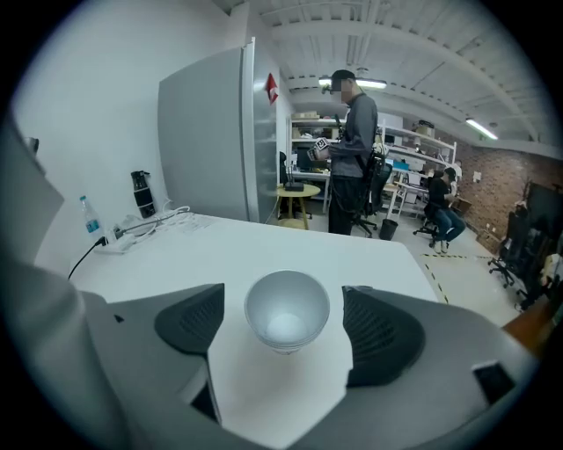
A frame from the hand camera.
- Along the viewing direction, how far away is the spot at pixel (402, 186) in m? Format: JSON
- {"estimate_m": 2.13}
- Along the viewing direction, how far away is the spot at pixel (339, 106) in m? Format: JSON
- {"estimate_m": 2.48}
- Along the viewing direction, how far away is the spot at pixel (397, 235) in m? Format: JSON
- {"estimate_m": 1.79}
- Along the viewing direction, how far away is the spot at pixel (310, 170) in m? Format: JSON
- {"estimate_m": 2.73}
- Along the viewing direction, how far away is the spot at pixel (327, 137) in m? Format: JSON
- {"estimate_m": 2.71}
- Along the viewing direction, how far away is the spot at pixel (317, 112) in m? Format: JSON
- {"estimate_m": 2.69}
- Would you say the spot at pixel (379, 286) sits under 0.1 meters away from the camera? Format: JSON
- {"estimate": false}
